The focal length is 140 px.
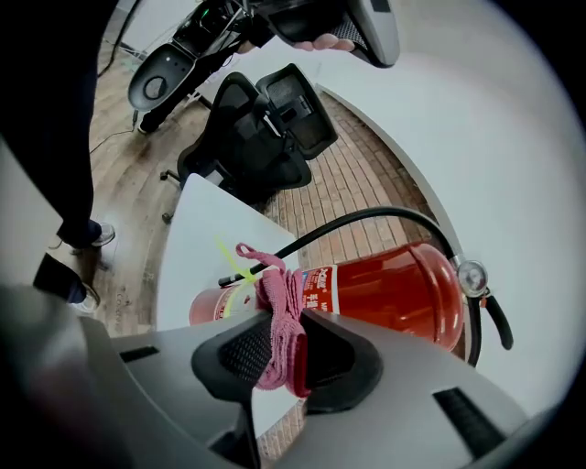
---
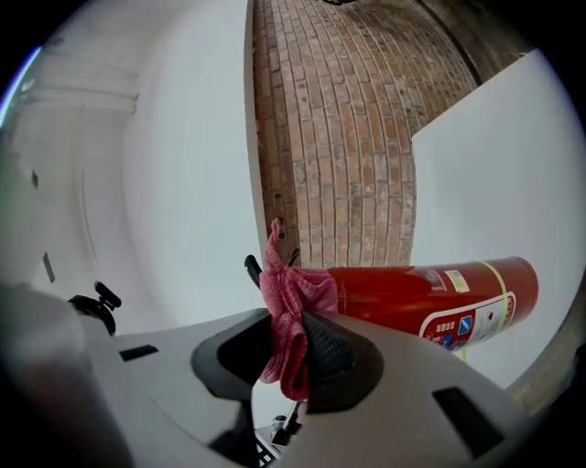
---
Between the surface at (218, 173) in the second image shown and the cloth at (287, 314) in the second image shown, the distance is 646 mm.
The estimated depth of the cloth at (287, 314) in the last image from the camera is 94 mm.
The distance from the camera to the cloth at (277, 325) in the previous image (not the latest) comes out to 95 mm.
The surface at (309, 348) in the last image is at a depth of 85 mm.
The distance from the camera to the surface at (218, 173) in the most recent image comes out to 534 mm.
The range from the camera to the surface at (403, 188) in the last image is 467 mm.
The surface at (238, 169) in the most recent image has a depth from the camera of 506 mm.
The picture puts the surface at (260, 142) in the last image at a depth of 582 mm.
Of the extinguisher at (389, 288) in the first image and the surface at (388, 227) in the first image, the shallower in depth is the extinguisher at (389, 288) in the first image.
